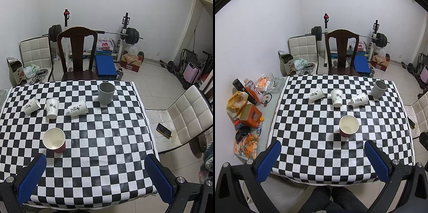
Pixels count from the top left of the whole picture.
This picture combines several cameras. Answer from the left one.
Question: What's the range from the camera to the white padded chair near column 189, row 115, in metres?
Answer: Approximately 0.789 m.

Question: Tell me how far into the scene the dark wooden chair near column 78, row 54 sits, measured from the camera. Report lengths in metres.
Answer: It's 1.133 m away.

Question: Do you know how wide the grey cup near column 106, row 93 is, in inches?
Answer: Around 3.1 in across.

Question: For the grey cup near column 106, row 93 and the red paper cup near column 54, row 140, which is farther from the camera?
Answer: That's the grey cup.

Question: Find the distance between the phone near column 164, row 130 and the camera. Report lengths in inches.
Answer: It's 36.6 in away.

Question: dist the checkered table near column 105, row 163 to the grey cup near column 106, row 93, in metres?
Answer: Roughly 0.328 m in a straight line.

